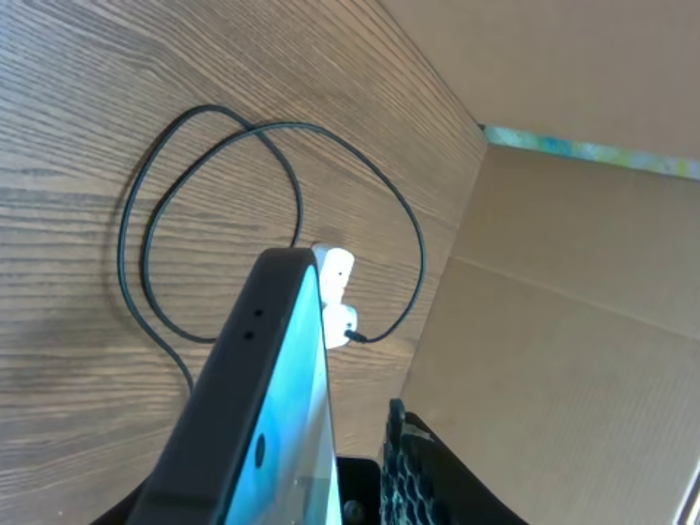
Operator: Is it point [91, 340] or point [530, 330] that's farther from the camera?
Robot: point [530, 330]
Operator: Distance between point [250, 136] and point [91, 340] please
Measure in cm.
Robot: 20.7cm
Operator: quick q: point [640, 454] under 47cm from the cam? (yes/no)
Robot: no
Operator: I need to know which is nearer the camera, point [374, 200] or point [372, 387].
Robot: point [374, 200]
Operator: Of the two, point [553, 247] and point [250, 136], which one is farther back?
Robot: point [553, 247]
